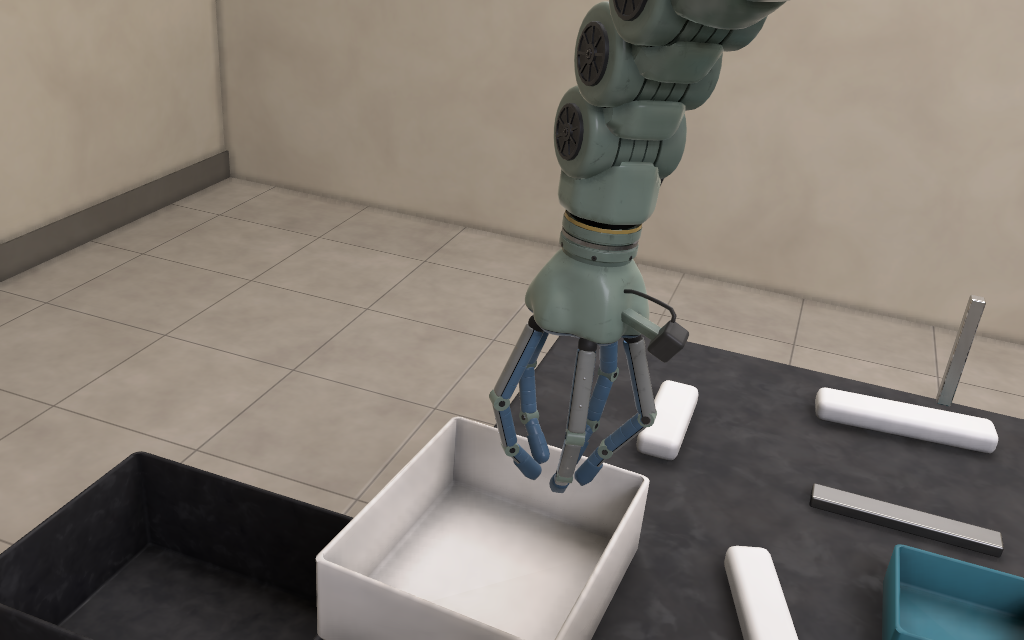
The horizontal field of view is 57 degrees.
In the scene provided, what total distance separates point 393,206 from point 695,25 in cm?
341.8

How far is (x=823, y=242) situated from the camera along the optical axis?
3.355 meters

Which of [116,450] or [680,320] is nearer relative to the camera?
[116,450]

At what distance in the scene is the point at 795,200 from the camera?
10.923ft

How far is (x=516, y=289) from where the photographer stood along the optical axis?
131.55 inches

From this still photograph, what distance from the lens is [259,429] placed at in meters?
2.454

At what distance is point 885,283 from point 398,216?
74.80 inches

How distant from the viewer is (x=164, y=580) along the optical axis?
1931 millimetres

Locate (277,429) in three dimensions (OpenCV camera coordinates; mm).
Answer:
(-614, 287, 2461)

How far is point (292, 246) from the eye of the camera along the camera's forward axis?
11.562 ft

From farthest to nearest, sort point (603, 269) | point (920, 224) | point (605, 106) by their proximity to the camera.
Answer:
point (920, 224)
point (603, 269)
point (605, 106)

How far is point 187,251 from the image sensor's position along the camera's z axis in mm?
3410

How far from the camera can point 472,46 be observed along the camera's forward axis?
3.513 metres

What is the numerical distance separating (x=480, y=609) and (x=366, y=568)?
114 millimetres

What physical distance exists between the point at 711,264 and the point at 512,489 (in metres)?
2.668

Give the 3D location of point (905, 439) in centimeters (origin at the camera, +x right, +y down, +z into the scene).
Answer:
(50.1, 15.2, 119.7)

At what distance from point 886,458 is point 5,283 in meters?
2.874

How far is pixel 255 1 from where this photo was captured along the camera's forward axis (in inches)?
147.69

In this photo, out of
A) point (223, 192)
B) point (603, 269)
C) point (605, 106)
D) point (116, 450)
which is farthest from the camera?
point (223, 192)

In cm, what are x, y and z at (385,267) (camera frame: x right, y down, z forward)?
(-46.1, -19.1, 342.1)

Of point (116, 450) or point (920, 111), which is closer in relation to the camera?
point (116, 450)

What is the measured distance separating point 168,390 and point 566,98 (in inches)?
86.05

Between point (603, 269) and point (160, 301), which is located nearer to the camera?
point (603, 269)
